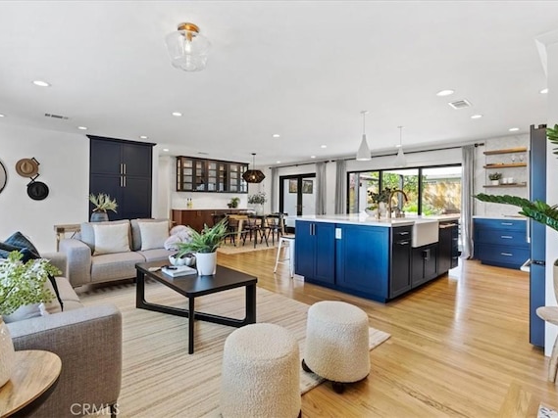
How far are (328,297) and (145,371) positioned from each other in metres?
2.25

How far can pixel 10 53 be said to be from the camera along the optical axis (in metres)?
2.52

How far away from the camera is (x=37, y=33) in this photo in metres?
2.22

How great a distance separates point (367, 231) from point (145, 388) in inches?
106

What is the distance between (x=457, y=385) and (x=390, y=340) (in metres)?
0.63

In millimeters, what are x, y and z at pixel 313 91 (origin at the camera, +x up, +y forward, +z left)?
(1357, 3443, -394)

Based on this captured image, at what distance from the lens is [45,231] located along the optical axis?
17.8 feet

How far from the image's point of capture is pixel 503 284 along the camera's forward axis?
4.43 meters

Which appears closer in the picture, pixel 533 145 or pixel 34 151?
pixel 533 145

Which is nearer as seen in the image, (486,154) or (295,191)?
(486,154)

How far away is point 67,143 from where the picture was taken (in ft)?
18.4

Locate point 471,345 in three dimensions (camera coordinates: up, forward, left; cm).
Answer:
(-113, 252, -160)

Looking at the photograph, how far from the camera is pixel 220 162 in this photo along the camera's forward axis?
30.9 feet

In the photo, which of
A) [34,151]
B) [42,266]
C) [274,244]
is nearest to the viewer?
[42,266]

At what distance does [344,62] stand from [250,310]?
7.84 ft

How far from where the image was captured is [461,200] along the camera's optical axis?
6511mm

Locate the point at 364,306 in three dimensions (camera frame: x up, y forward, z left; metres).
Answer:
(-1.10, 3.36, -0.95)

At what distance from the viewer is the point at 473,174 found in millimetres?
6319

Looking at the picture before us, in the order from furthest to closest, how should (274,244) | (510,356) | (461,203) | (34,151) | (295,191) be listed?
1. (295,191)
2. (274,244)
3. (461,203)
4. (34,151)
5. (510,356)

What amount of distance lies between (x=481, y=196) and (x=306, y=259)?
2623 millimetres

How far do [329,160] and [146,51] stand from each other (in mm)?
7163

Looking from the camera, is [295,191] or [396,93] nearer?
[396,93]

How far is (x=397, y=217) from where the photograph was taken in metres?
4.37
